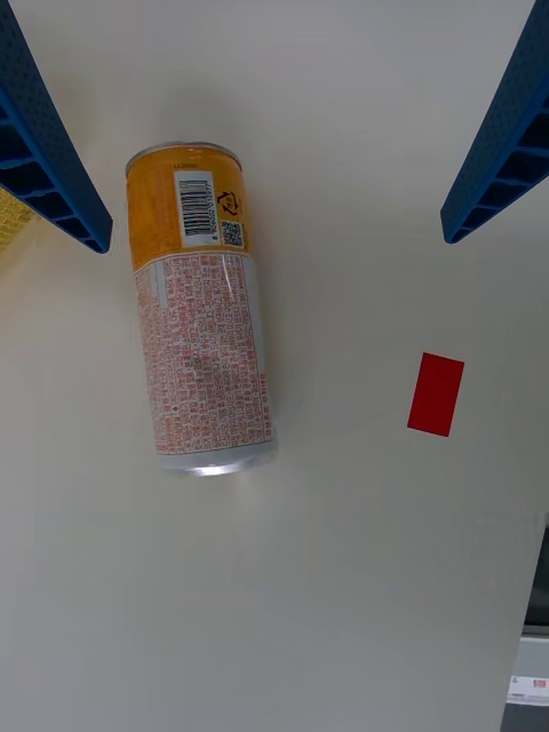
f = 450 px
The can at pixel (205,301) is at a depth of 175 millimetres.
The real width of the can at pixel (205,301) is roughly 49 millimetres.
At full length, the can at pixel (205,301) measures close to 130 millimetres.
